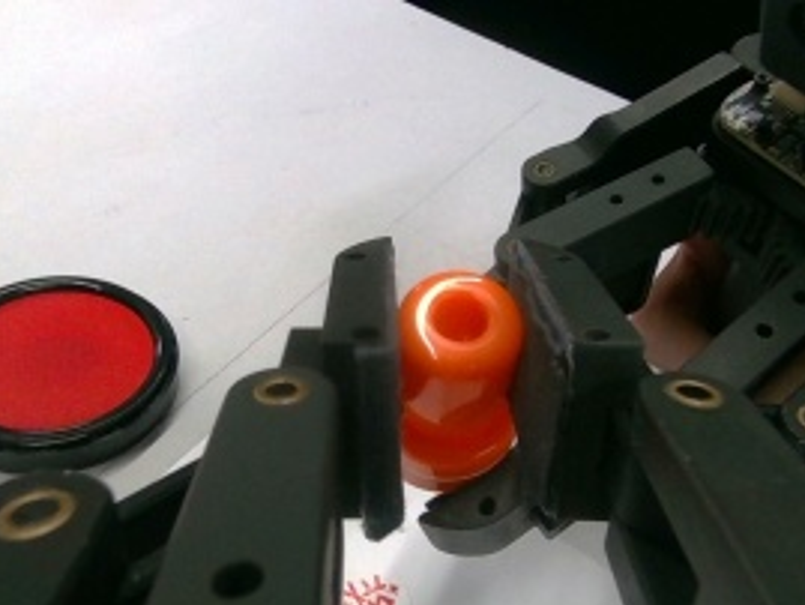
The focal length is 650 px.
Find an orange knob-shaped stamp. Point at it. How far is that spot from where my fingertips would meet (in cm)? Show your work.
Where the fingertips would meet: pixel (435, 331), depth: about 10.8 cm
Orange knob-shaped stamp: pixel (456, 312), depth: about 10.3 cm
Forward = object depth - fingertip depth = 10.3 - 10.8 = -0.5 cm
Right of the fingertips: about 0.3 cm
Down from the fingertips: about -0.3 cm
Straight-line distance = sqrt(forward^2 + right^2 + down^2) = sqrt((-0.5)^2 + 0.3^2 + (-0.3)^2) = 0.7 cm
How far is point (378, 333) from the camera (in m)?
0.083
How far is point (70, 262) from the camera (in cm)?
23.5
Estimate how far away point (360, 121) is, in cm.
34.8
